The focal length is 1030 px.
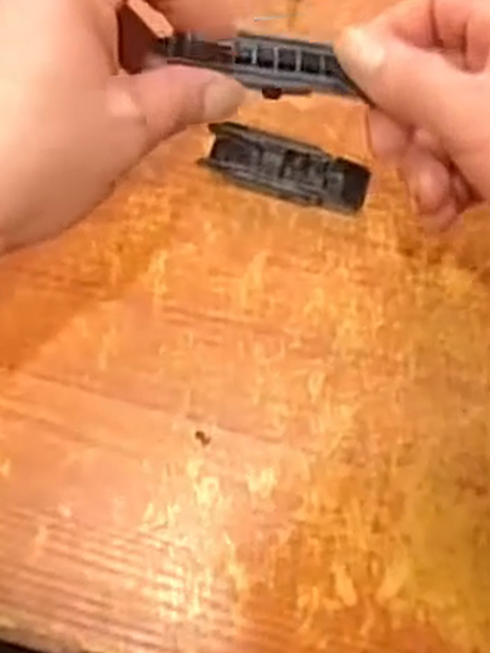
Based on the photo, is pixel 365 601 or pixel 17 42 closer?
pixel 17 42

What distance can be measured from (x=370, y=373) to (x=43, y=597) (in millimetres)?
144

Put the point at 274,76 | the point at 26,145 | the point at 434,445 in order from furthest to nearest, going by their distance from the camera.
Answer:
the point at 434,445 > the point at 274,76 > the point at 26,145

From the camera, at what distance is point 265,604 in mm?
382

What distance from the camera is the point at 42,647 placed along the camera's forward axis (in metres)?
0.38

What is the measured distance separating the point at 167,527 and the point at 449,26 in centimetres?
20.6

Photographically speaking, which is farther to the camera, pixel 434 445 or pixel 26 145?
pixel 434 445

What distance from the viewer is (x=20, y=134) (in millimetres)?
286

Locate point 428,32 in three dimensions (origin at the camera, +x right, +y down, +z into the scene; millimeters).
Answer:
(65, -103, 352)

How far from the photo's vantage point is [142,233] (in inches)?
16.23

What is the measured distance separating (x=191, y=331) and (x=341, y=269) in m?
0.07

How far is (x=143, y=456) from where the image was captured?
1.291ft

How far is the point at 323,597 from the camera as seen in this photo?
383 millimetres

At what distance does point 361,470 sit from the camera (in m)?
0.39

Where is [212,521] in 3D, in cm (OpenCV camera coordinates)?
(-1.2, 7.0, 38.8)

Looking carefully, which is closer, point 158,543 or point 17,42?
point 17,42

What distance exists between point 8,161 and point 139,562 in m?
0.17

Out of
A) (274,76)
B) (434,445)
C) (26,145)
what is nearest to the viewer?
(26,145)

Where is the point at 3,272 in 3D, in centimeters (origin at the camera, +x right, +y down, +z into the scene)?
(-9.5, -2.2, 40.8)

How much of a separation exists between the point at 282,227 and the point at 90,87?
136 mm

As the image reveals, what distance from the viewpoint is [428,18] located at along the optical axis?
0.35 meters

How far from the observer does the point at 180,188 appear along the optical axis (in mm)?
417

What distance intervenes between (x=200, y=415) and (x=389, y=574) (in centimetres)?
9.0
